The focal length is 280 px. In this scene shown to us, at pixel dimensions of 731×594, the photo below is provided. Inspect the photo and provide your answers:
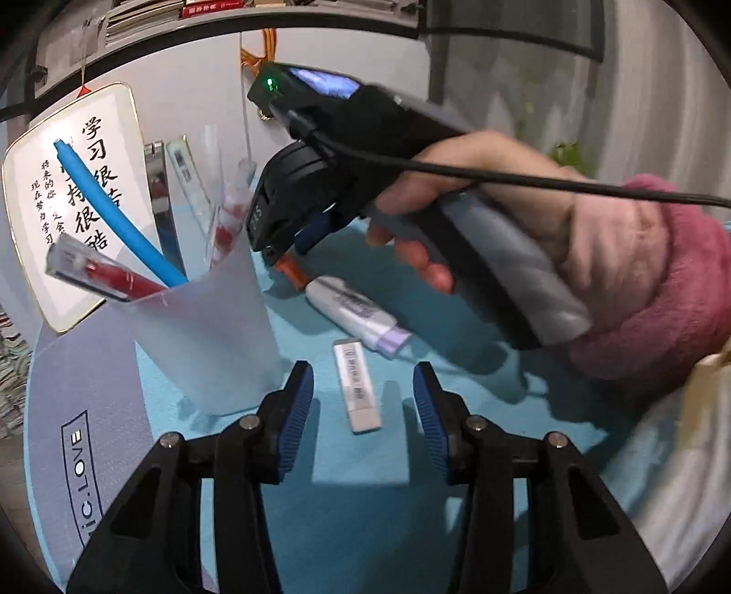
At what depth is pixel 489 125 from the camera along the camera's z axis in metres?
0.636

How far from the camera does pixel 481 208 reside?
0.332ft

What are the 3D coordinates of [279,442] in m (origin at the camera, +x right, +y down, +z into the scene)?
(-0.026, 0.042, 0.072)

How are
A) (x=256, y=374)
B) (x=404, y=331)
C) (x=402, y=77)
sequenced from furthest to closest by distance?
(x=402, y=77)
(x=404, y=331)
(x=256, y=374)

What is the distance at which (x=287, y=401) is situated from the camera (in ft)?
0.299

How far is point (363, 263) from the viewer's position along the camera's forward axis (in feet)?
0.798

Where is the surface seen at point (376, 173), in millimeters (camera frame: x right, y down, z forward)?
(4, -47, 99)

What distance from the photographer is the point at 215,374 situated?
0.113 meters

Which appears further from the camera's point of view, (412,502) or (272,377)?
(272,377)

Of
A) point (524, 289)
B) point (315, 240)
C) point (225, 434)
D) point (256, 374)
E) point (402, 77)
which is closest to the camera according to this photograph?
point (225, 434)

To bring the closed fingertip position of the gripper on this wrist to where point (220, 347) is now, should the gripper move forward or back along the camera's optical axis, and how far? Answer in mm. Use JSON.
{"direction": "back", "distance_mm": 25}

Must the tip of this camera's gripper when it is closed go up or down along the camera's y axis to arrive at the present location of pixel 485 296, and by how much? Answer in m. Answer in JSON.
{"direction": "up", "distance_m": 0.035}

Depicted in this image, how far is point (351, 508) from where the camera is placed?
10.4 centimetres

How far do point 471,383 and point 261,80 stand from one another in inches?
8.82

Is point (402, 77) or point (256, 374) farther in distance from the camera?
point (402, 77)

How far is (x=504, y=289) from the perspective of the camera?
0.348 ft

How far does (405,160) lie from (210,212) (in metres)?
0.099

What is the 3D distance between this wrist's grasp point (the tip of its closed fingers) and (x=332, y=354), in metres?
0.047

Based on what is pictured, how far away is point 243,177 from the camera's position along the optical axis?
8.3cm

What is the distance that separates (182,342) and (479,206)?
0.130 m

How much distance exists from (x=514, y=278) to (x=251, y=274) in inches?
4.24

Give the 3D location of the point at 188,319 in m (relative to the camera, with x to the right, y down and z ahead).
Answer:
(-0.066, 0.008, 0.089)

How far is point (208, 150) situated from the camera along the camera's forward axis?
0.107m

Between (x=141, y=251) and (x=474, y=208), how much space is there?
6.07 inches

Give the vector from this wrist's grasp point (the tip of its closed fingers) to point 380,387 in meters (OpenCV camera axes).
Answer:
(0.008, 0.017, 0.025)

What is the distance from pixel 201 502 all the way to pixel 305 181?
0.544 ft

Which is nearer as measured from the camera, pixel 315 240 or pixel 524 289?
pixel 524 289
